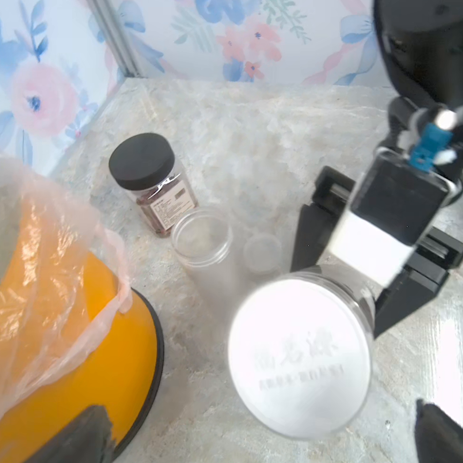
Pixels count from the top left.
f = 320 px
If an editor dragged the two together until they overlapped, respecting occlusion by depth, which of the black lid @ <141, 161> or the small whitish lid @ <299, 348> would stay fully visible?
Answer:
The small whitish lid
Would denying that the black lid @ <141, 161> is to the right of the small whitish lid @ <299, 348> be a mistake?
Answer:
No
With two side-by-side cameras at this spot, which would have the bigger pixel offset between views: the black lid @ <141, 161> or the small whitish lid @ <299, 348>?
Answer:
The small whitish lid
If a zoomed-in crop is centered on the small whitish lid @ <299, 348> and I want it on the black lid @ <141, 161> instead, which way do I slide the crop, left or right?
Answer:
Left
